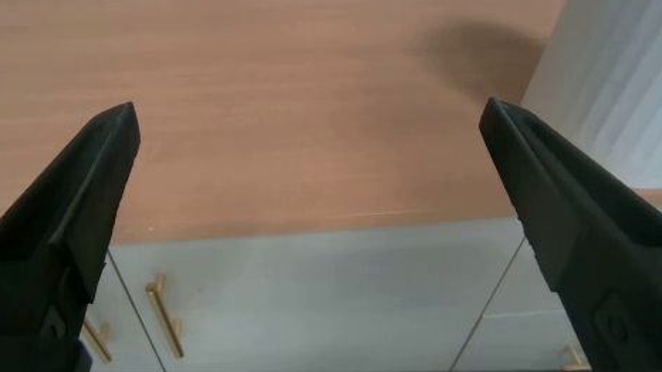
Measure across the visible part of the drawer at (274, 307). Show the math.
Actual size ≈ 39.7 cm
Endpoints: (141, 317), (490, 293)
Size in the image = √((490 − 141)² + (317 − 293)²) = 350 px
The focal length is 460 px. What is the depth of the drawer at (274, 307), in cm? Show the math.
Depth = focal length × actual size ÷ size in the image = 460 × 39.7 ÷ 350 = 52.2 cm
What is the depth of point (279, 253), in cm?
41.7
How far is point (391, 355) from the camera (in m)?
0.663
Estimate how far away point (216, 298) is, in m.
0.474
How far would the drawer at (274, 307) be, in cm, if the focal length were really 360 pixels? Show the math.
Depth = focal length × actual size ÷ size in the image = 360 × 39.7 ÷ 350 = 40.8 cm
